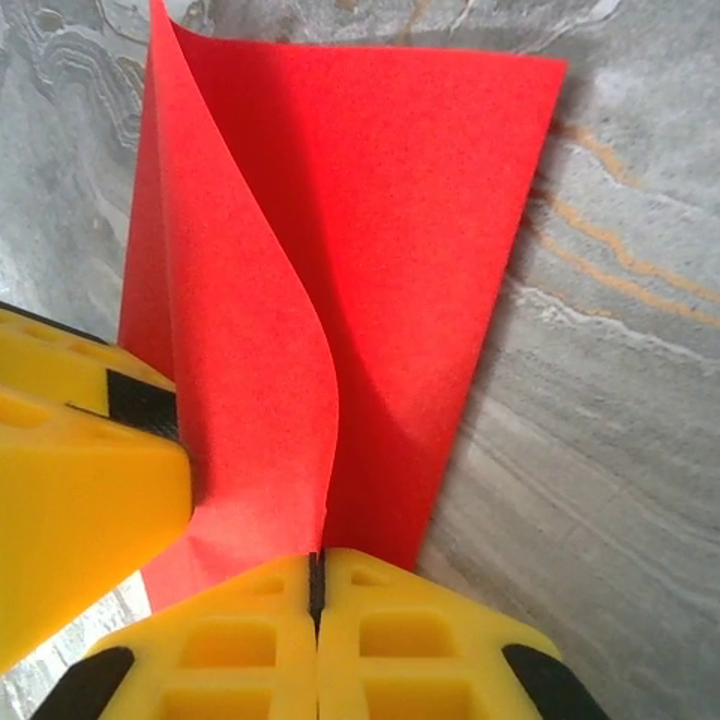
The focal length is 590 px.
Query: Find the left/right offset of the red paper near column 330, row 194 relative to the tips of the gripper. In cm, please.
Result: Right by 0.2 centimetres
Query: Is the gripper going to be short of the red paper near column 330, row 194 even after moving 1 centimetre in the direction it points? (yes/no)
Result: Yes
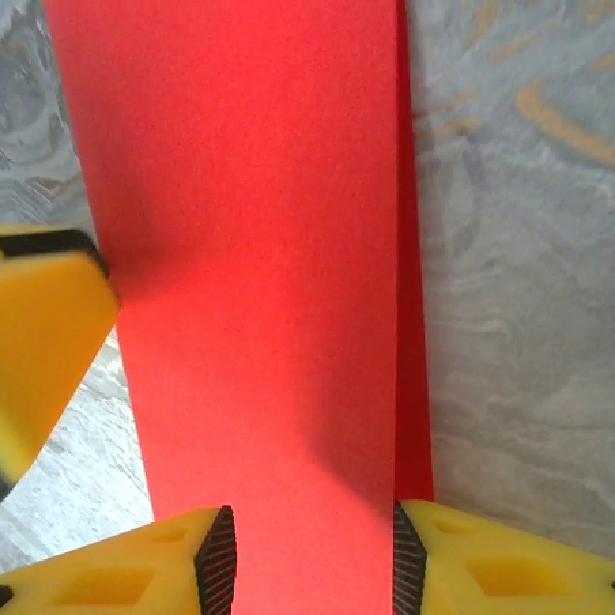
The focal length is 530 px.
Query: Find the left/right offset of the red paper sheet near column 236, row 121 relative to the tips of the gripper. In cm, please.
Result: Left by 1.4 centimetres
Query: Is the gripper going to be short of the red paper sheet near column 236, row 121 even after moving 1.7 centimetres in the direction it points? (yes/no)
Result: Yes
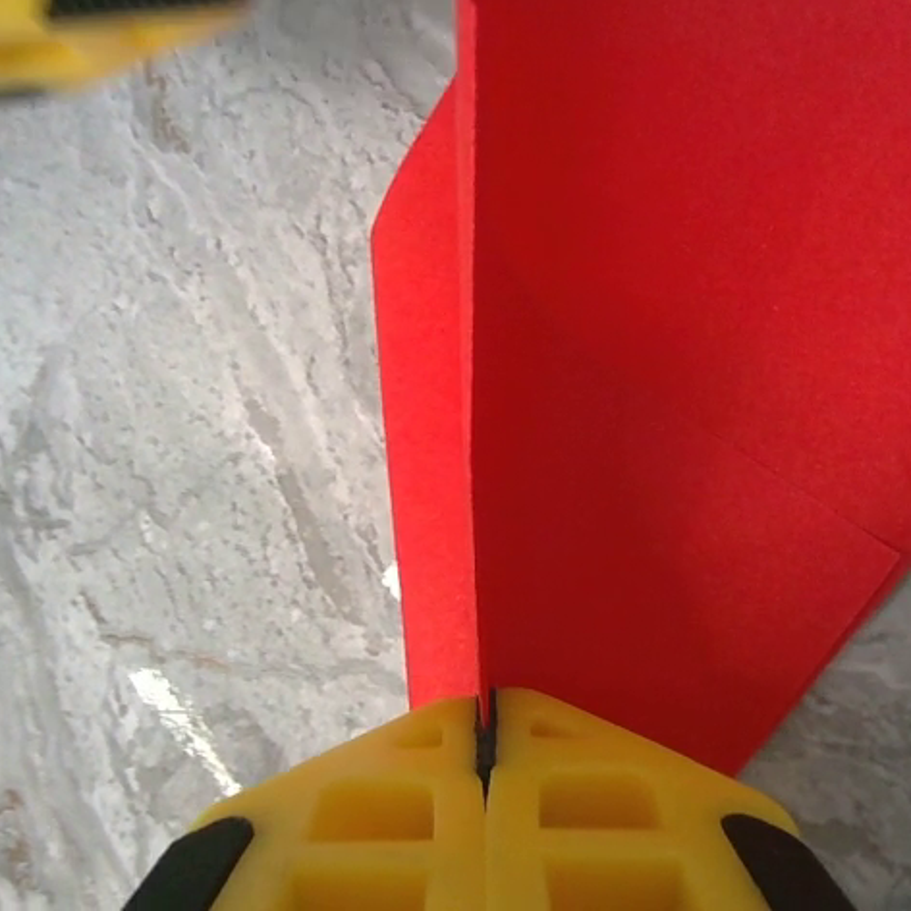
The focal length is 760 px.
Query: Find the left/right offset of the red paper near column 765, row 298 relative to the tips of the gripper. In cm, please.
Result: Right by 3.4 centimetres
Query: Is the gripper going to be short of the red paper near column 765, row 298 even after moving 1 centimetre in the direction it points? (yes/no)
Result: Yes
